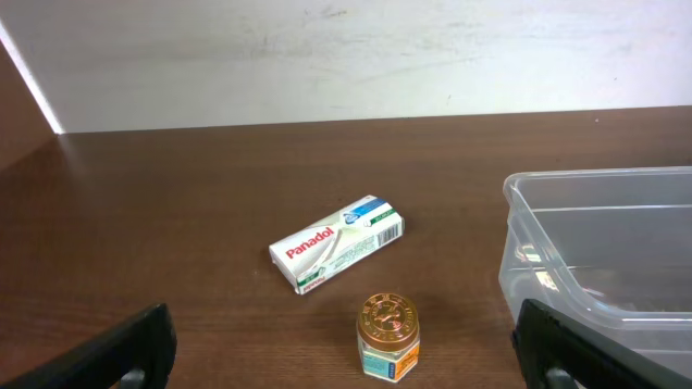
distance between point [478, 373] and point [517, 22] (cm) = 51.0
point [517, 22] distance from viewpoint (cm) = 53.0
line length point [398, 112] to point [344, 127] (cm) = 10.1
